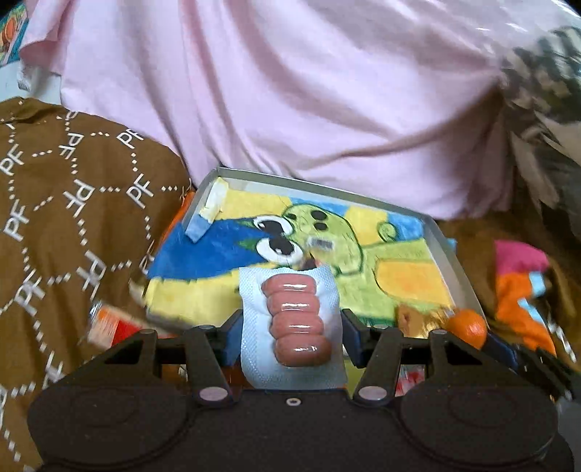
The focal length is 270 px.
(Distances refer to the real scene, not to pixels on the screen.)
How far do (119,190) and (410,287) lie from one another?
1.159ft

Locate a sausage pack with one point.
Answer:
[294,320]

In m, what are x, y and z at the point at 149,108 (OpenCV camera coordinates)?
(-0.196, -0.193, 0.292)

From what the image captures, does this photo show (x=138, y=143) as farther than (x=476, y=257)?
No

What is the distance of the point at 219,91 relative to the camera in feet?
1.014

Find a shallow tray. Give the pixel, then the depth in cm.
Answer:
(450, 261), 34.9 cm

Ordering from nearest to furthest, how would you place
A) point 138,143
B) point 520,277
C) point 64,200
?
point 64,200 < point 138,143 < point 520,277

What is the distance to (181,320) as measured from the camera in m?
0.199

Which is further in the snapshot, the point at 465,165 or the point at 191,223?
the point at 465,165

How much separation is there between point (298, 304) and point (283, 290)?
0.038 ft

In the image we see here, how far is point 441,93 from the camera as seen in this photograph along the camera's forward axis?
35.8cm

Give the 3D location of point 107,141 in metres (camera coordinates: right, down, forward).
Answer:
(-0.200, -0.118, 0.223)

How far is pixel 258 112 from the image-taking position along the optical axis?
33.7 cm

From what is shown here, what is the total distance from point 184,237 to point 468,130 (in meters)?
0.520

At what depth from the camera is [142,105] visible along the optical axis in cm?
28.9

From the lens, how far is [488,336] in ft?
0.505

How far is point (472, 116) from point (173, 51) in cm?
51.2

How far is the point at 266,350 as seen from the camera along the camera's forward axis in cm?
13.6

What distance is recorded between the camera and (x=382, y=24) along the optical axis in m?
0.293
